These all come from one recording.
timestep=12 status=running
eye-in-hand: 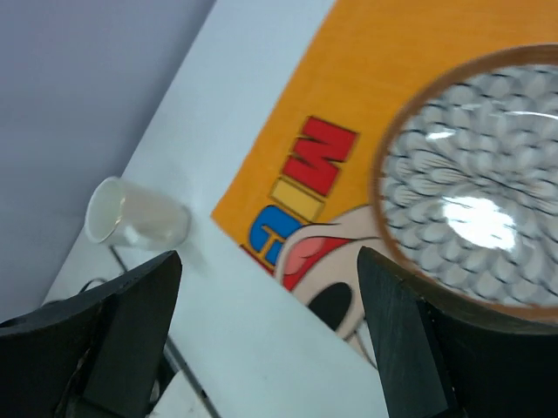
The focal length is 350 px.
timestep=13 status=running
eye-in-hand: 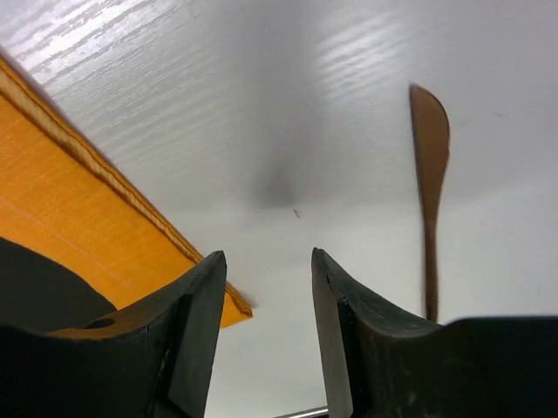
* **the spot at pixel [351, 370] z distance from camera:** 3 inches.
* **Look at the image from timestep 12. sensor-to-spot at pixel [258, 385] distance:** 14 inches.
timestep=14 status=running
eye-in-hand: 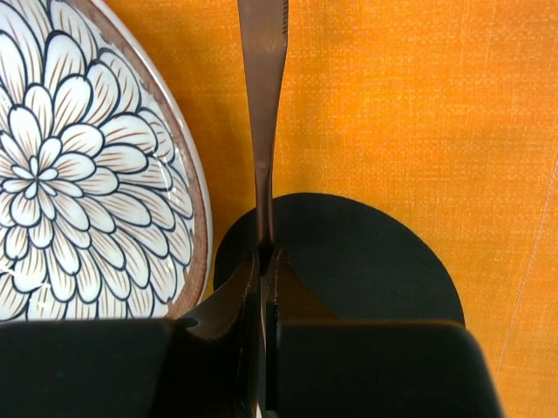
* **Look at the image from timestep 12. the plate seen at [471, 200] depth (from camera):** 11 inches.
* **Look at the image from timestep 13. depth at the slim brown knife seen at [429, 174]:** 6 inches.
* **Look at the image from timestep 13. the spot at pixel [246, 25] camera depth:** 5 inches.
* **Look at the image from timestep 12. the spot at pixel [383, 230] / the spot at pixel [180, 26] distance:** 21 inches.
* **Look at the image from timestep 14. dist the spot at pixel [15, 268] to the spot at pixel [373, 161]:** 8 inches.
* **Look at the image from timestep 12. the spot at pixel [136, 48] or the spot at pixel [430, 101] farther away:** The spot at pixel [136, 48].
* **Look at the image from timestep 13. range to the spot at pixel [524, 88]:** 5 inches.
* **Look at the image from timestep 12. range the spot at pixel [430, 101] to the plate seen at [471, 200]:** 4 inches.
